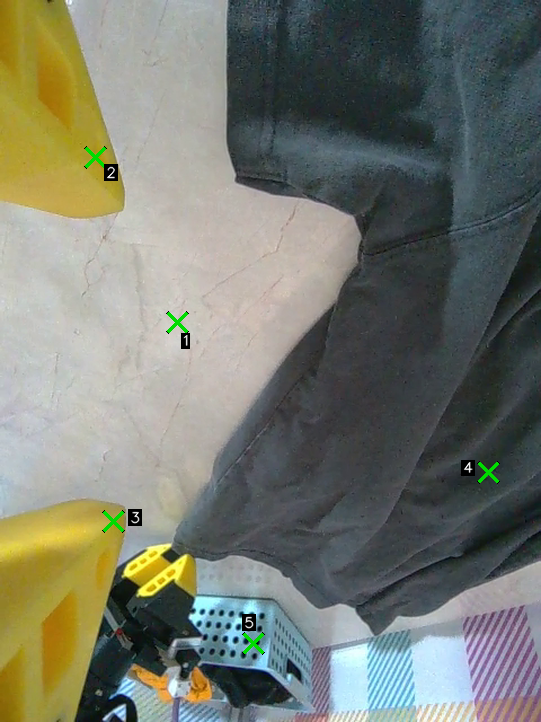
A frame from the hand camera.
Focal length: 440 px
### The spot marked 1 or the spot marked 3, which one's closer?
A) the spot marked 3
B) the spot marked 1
A) the spot marked 3

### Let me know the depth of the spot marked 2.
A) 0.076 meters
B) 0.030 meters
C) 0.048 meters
A) 0.076 meters

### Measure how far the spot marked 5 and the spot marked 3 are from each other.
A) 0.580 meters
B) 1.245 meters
A) 0.580 meters

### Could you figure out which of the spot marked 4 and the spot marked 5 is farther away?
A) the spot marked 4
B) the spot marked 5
B) the spot marked 5

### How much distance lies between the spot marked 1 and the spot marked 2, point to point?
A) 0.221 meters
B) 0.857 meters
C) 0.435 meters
A) 0.221 meters

